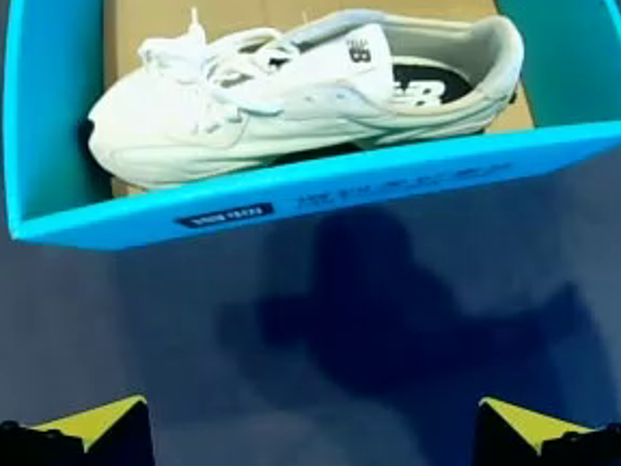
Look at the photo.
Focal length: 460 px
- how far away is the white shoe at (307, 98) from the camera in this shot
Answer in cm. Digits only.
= 23.5
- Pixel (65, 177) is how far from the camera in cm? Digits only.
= 25.5
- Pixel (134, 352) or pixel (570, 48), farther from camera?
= pixel (134, 352)
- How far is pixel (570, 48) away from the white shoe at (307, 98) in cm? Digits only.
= 20.5
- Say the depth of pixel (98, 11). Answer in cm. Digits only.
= 33.2
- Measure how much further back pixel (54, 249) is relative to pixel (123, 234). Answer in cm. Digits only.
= 7.8
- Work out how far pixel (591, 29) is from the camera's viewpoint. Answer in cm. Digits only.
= 24.2
